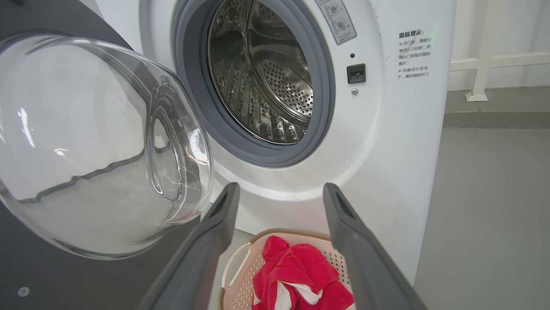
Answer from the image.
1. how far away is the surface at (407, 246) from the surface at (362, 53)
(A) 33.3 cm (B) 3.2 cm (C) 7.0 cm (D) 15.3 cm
A
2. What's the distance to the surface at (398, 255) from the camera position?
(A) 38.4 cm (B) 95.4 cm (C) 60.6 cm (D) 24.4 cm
A
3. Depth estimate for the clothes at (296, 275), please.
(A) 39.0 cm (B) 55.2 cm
A
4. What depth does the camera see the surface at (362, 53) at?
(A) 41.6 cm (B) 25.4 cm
B
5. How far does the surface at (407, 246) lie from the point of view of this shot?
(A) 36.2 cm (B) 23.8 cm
A
